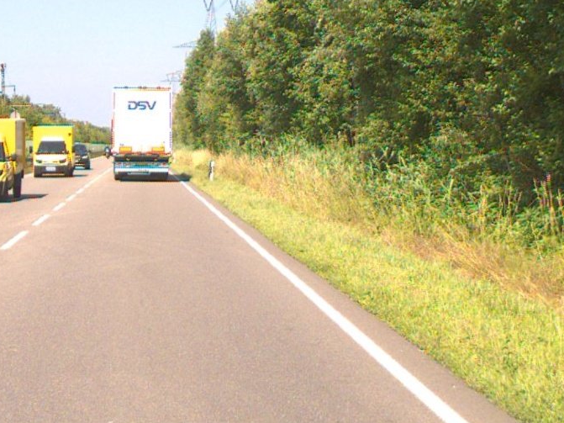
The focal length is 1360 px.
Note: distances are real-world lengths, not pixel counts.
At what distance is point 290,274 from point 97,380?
24.6 feet

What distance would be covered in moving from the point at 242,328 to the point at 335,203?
16.7 m

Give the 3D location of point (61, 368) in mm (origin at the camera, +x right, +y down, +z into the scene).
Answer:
(-1532, 1046, 9409)

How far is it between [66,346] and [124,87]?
47843 millimetres

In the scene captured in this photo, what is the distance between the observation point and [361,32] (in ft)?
108

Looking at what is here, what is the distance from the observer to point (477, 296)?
1360 centimetres

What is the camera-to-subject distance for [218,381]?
894 centimetres

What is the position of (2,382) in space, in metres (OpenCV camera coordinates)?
(-1.84, 1.07, 8.88)

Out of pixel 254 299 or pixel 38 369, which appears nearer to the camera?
pixel 38 369

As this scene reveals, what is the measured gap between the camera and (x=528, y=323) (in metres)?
12.3

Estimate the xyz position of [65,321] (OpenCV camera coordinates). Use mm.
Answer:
(-1910, 929, 11947)

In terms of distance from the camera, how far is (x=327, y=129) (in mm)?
48343

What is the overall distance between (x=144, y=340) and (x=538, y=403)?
3727 mm

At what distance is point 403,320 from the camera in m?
11.9

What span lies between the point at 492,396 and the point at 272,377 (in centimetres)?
149

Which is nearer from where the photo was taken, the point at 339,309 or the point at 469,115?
the point at 339,309

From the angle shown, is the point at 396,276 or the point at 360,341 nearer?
the point at 360,341

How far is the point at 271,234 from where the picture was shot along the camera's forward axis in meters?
23.5

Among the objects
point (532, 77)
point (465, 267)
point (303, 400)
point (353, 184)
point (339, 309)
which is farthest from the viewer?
point (353, 184)

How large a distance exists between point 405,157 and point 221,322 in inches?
826

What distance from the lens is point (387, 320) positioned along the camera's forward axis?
12227 millimetres

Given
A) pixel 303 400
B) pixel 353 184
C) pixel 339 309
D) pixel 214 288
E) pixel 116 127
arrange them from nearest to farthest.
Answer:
1. pixel 303 400
2. pixel 339 309
3. pixel 214 288
4. pixel 353 184
5. pixel 116 127

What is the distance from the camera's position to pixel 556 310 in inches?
525
